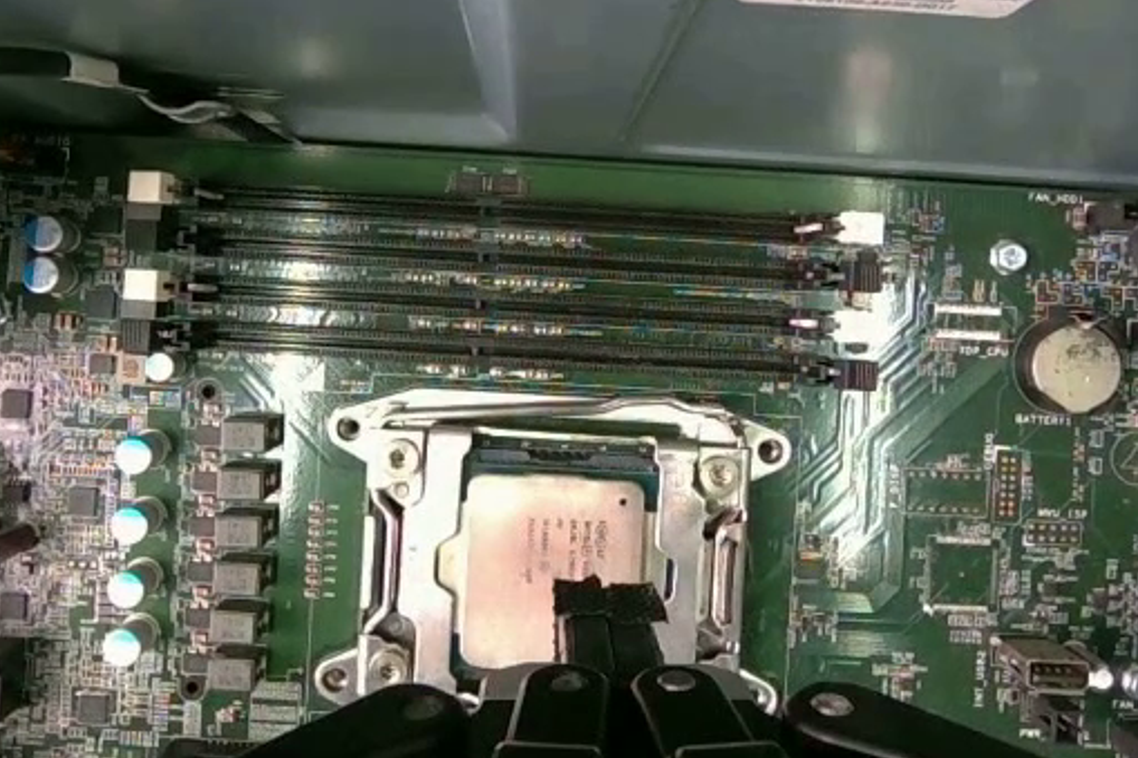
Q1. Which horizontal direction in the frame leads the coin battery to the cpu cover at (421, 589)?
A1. left

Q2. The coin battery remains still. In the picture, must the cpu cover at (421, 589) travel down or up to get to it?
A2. up

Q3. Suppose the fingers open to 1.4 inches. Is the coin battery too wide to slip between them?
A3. Nope

